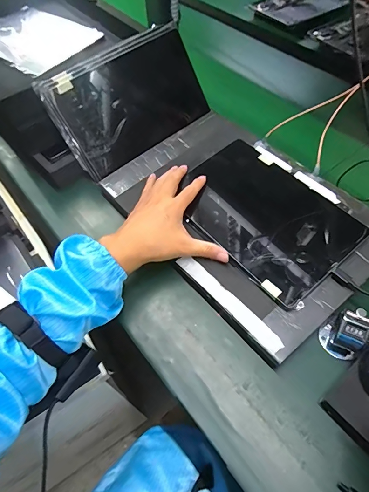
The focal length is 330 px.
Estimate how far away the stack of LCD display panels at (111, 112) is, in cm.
56.5
